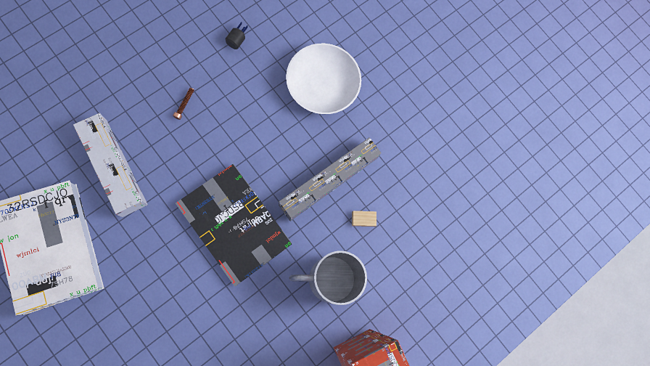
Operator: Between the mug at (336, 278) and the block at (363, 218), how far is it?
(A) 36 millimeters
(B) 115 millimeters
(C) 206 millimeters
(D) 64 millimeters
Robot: (B) 115 millimeters
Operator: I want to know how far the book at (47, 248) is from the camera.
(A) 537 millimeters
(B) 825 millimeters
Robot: (B) 825 millimeters
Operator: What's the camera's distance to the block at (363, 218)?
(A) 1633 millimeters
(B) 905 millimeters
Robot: (B) 905 millimeters
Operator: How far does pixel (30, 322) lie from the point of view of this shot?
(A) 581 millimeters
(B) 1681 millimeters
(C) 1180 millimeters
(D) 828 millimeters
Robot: (D) 828 millimeters
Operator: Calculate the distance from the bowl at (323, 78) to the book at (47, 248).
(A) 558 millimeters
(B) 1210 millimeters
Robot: (A) 558 millimeters
